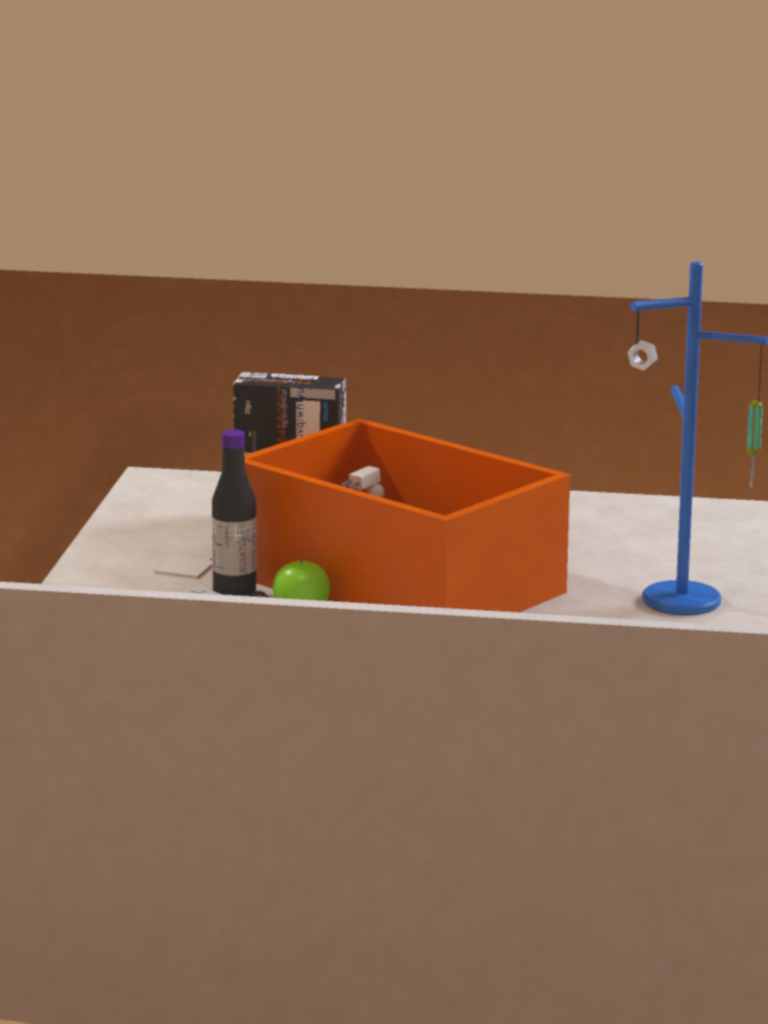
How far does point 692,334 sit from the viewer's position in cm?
383.9

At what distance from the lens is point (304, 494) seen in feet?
12.86

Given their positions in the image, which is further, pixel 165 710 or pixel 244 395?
pixel 244 395

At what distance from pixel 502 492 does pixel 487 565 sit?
0.20 metres

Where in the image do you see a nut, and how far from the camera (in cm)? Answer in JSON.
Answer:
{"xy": [649, 351], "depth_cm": 379.2}

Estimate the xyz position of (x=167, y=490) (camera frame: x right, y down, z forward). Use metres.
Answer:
(-0.325, -0.032, 4.401)

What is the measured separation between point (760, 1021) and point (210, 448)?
382.6cm

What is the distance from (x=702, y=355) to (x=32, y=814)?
15.331ft

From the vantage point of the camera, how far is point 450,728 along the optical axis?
3.38m

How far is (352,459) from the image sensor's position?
4.17 m

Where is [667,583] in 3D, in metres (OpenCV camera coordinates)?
(0.387, 0.098, 3.997)

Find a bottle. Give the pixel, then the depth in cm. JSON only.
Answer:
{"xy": [234, 523], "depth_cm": 391.2}

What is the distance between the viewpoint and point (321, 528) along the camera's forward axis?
391.2 centimetres

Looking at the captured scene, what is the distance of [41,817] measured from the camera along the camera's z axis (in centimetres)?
349.6

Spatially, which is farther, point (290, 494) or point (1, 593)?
point (290, 494)

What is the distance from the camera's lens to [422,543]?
3.80 metres

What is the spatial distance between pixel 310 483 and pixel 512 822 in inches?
26.89

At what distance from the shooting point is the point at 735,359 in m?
7.89

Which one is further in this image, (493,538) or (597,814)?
(493,538)
